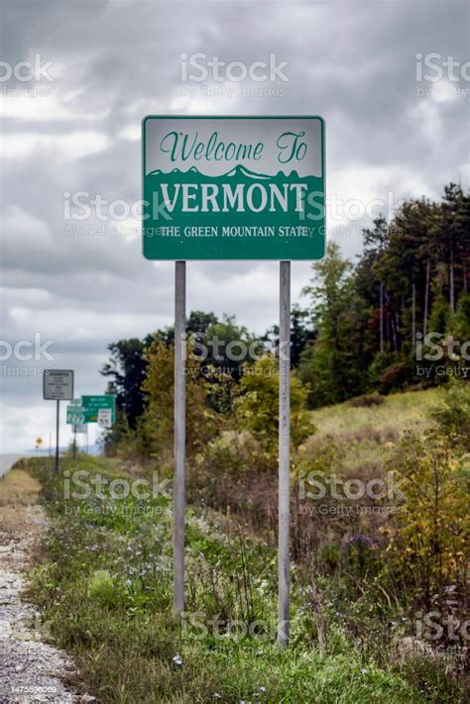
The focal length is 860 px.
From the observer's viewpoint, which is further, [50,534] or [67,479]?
[67,479]

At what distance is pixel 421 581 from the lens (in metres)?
9.77

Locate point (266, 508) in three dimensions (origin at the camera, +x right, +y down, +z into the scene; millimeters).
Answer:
(523, 2623, 14414)

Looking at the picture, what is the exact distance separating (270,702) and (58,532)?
695 centimetres

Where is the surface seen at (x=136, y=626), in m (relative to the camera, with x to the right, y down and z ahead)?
(-0.80, 2.22, 6.95)

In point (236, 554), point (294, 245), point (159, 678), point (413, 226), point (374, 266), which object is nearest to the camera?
point (159, 678)

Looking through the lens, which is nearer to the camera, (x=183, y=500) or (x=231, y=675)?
(x=231, y=675)

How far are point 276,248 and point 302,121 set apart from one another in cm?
115

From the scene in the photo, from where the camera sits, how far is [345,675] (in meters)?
6.29

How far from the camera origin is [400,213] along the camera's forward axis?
49.5 metres

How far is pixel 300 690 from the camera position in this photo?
5805mm

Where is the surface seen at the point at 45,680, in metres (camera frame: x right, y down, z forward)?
(-1.31, 2.26, 5.92)

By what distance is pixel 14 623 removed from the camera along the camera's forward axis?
292 inches

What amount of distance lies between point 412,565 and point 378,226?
37630 mm

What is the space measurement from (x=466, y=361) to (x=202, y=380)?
1994cm

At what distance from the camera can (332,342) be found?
60906 mm

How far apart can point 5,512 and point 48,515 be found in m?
0.87

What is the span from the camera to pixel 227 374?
22.3 metres

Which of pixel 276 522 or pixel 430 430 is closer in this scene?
pixel 430 430

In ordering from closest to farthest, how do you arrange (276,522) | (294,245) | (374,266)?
(294,245)
(276,522)
(374,266)

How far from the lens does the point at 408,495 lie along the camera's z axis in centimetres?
1002

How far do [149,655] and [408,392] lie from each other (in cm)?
3914

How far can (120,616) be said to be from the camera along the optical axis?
7305mm
